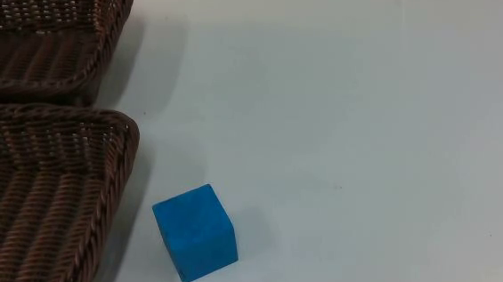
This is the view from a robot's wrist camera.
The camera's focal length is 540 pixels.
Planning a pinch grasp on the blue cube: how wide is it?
51 millimetres
